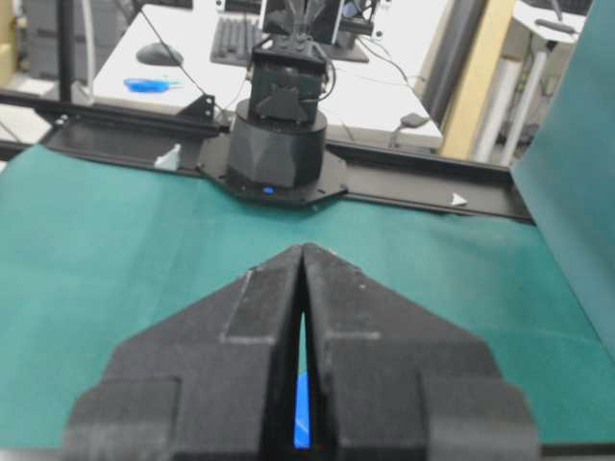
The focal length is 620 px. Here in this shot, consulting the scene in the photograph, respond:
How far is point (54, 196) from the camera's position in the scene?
71.6 cm

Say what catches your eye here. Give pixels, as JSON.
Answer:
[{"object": "gear", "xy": [303, 414]}]

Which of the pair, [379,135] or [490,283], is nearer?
[490,283]

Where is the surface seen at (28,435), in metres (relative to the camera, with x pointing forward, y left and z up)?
(0.432, 0.190, -0.136)

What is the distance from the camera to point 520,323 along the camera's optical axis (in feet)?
2.125

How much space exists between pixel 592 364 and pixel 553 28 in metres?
1.830

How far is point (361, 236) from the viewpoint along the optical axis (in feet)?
2.469

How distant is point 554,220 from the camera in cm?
78.2

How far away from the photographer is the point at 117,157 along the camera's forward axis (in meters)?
0.821

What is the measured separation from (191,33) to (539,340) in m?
1.237

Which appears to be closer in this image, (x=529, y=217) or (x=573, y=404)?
(x=573, y=404)

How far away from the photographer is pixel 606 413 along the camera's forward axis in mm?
550

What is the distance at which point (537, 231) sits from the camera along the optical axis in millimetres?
842

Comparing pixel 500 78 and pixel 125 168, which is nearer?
pixel 125 168

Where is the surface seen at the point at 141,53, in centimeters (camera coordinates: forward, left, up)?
(128.8, 33.4, 38.5)

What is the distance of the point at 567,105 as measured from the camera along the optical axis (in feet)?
2.537

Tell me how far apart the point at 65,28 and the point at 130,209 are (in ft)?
1.201

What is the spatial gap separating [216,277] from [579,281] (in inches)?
16.08
